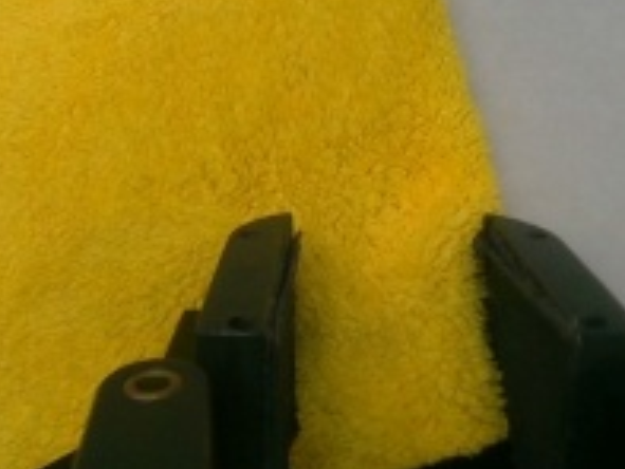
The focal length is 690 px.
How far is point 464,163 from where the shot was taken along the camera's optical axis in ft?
0.330

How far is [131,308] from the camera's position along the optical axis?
0.094 m

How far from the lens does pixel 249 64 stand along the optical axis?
109mm

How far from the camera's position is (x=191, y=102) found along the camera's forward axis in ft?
0.345

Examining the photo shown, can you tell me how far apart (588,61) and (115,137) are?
0.299ft

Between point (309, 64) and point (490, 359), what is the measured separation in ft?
0.172

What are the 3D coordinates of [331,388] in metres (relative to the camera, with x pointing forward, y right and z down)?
(0.089, 0.002, 0.020)

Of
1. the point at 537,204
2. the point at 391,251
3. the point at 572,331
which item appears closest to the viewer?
the point at 572,331

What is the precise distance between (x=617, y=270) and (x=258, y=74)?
69mm

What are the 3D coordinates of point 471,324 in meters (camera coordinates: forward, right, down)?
(0.091, 0.021, 0.012)

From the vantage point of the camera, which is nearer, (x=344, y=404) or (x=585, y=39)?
(x=344, y=404)

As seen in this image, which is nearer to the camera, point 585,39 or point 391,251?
point 391,251

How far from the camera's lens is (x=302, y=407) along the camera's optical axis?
8.9cm

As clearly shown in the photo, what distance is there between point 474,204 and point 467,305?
0.015 meters

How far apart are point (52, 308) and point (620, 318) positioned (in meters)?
0.071

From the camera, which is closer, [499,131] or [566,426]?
[566,426]

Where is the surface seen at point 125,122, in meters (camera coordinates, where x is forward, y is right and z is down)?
(0.104, -0.028, -0.017)

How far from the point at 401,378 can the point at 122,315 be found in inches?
1.51

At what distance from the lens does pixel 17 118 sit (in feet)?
0.351

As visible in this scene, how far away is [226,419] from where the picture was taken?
7.2 cm

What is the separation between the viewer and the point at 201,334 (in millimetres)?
71

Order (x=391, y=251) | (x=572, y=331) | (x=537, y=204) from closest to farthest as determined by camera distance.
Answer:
1. (x=572, y=331)
2. (x=391, y=251)
3. (x=537, y=204)

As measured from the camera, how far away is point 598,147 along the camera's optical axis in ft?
0.415
